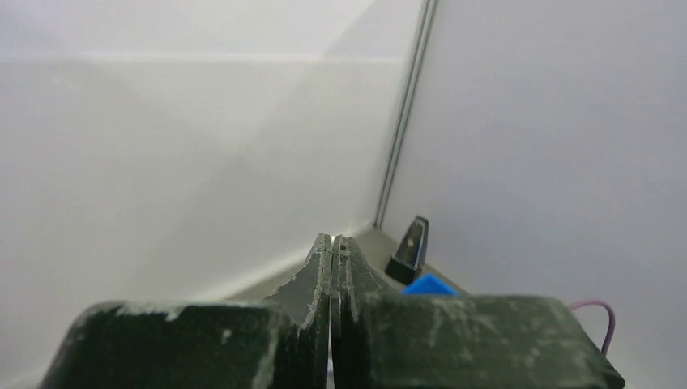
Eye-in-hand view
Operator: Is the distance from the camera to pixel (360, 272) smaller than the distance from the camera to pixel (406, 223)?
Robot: yes
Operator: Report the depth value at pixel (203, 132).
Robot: 69.7 cm
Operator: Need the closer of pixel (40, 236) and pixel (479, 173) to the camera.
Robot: pixel (40, 236)
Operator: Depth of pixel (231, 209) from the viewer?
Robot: 83.0 cm
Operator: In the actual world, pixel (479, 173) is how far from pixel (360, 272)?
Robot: 96.8 cm
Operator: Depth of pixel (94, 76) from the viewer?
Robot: 53.3 cm
